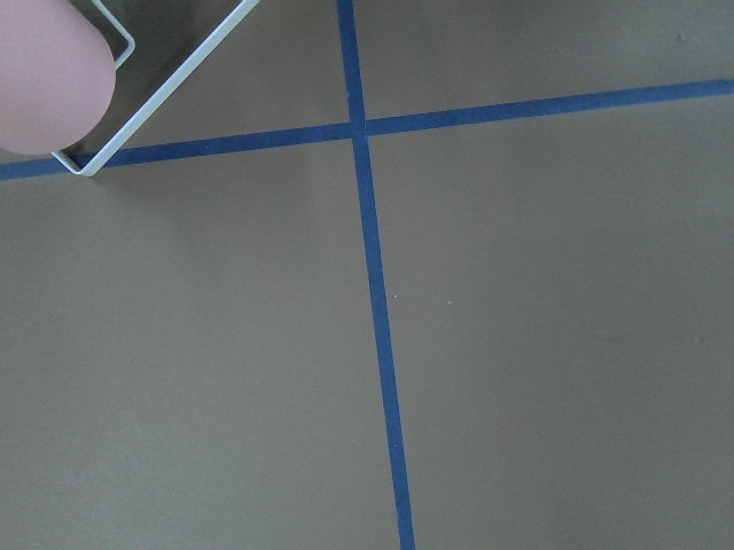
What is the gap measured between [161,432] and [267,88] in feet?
0.766

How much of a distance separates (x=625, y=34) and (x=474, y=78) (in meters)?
0.098

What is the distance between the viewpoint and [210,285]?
0.343 m

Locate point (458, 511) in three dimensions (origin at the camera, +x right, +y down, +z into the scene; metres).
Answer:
(0.061, 0.158, 0.361)

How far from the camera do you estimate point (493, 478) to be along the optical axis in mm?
359

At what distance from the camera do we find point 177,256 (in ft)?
1.119

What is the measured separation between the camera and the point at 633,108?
13.17 inches

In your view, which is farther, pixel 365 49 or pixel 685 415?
pixel 685 415

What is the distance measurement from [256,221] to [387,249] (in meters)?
0.085

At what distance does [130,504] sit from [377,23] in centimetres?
35.2

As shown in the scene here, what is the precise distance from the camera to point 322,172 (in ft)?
1.105

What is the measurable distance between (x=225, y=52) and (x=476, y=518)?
0.345 m

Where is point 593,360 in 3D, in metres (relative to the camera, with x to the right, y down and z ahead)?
(0.149, 0.054, 0.351)

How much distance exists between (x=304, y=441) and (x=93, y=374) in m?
0.145

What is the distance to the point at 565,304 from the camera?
347mm

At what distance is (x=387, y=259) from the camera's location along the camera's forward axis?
1.126 feet

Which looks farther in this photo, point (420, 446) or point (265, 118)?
point (420, 446)

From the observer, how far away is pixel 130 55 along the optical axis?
12.88 inches

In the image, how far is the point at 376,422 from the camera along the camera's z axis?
35.4cm

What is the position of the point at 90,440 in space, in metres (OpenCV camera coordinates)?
(-0.184, 0.108, 0.353)

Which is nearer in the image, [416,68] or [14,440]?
[416,68]
